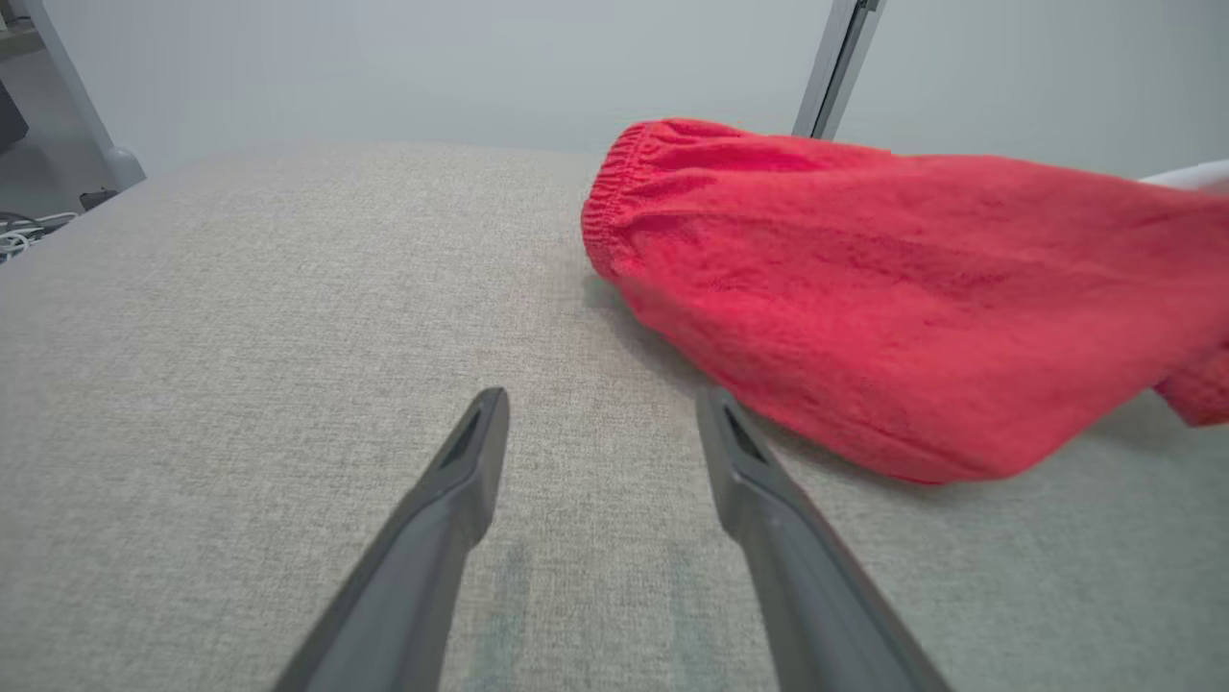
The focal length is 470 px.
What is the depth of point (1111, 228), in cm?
14.3
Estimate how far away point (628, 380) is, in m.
0.185
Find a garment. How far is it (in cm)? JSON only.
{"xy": [932, 304], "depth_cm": 15.0}
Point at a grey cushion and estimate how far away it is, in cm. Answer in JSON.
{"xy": [262, 323], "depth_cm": 19.5}
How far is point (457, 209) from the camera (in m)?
0.276
